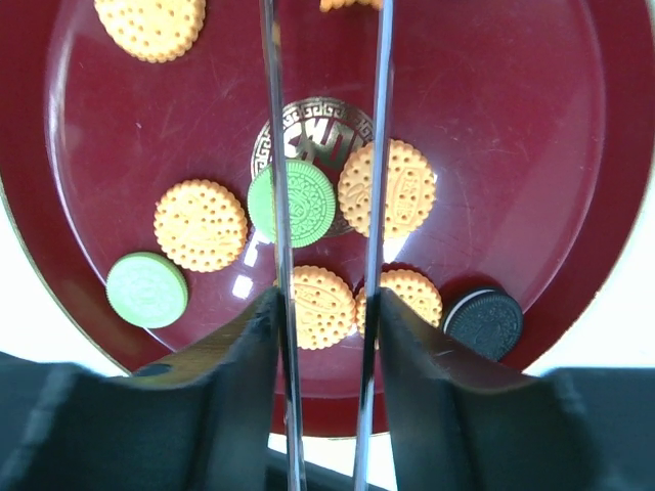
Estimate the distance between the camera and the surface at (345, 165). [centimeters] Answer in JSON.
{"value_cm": 20.1}
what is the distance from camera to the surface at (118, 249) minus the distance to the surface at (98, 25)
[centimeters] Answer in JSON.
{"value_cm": 3.7}
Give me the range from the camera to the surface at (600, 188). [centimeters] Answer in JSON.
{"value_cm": 19.9}
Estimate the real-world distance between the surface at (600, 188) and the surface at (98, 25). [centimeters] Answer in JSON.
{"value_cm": 25.3}
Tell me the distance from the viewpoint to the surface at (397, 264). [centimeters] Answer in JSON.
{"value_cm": 21.7}
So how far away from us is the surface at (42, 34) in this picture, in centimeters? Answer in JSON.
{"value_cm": 17.9}
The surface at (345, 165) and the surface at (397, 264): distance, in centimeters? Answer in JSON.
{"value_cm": 6.0}
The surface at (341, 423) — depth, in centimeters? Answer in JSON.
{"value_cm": 23.6}
